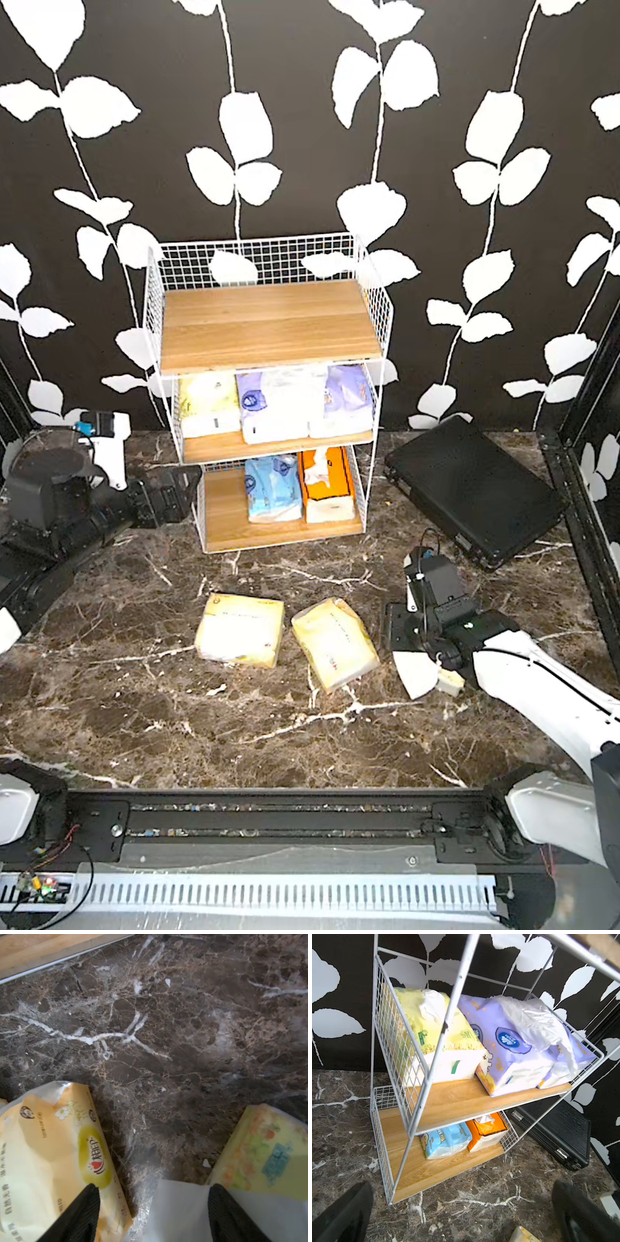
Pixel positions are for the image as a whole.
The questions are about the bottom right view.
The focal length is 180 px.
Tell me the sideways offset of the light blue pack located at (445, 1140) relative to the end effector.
Left by 43 millimetres
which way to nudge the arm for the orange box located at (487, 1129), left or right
Right
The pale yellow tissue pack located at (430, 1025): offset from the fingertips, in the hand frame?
Left by 36 millimetres, up by 60 millimetres, forward by 130 millimetres
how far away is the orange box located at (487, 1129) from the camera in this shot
416 millimetres
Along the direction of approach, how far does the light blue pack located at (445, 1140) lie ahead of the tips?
231 millimetres
